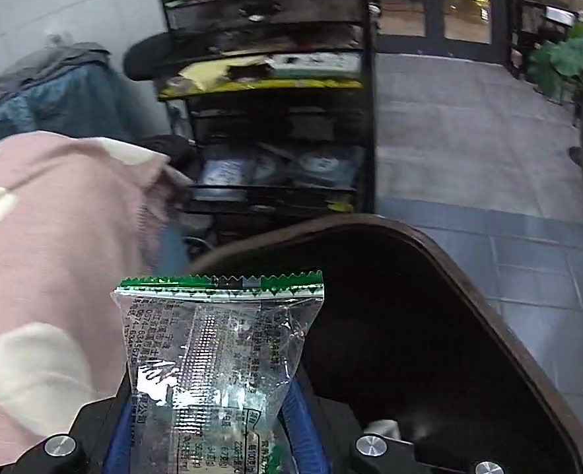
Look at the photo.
**What's the camera's distance to the surface at 537,252 (inches)?**
49.7

**What's the camera's distance to the surface at 112,23 (inches)?**
44.1

**What's the camera's distance to the surface at 392,316 (inches)?**
13.6

**What's the camera's distance to the surface at 396,106 (inches)?**
100.5

**What's the camera's distance to the surface at 47,56 (inches)?**
37.4

